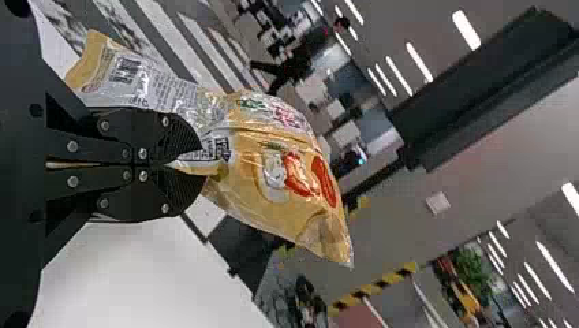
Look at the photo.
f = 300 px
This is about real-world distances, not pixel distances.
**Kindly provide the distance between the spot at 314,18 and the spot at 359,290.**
11.43 m

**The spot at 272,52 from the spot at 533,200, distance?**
8.15 m

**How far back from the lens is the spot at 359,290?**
2.23 m

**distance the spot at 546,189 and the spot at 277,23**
9.11 m

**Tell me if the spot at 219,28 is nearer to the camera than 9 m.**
yes

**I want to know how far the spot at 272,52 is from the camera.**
8.90 m

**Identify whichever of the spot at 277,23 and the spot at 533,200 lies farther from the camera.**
the spot at 277,23

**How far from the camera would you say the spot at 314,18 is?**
11.55 m

